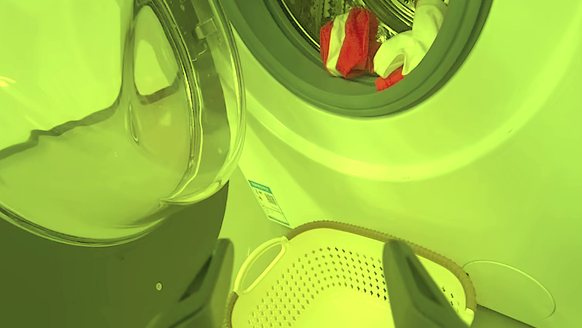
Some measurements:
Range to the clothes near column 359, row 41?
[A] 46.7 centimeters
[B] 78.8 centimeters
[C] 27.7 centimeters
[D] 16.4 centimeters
A

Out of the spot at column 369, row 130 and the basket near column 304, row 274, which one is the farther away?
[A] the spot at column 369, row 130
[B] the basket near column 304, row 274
B

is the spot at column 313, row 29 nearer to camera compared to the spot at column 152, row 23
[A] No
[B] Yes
A

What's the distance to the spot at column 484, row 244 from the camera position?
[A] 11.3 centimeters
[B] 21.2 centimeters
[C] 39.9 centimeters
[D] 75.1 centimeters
C

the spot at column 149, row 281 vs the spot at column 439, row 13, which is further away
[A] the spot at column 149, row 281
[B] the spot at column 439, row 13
B

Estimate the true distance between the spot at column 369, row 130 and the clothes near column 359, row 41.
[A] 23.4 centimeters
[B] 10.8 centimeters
B

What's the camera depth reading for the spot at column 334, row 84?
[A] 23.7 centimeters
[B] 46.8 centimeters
B

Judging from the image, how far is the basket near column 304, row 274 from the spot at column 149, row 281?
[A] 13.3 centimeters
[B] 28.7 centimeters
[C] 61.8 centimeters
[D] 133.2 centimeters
B

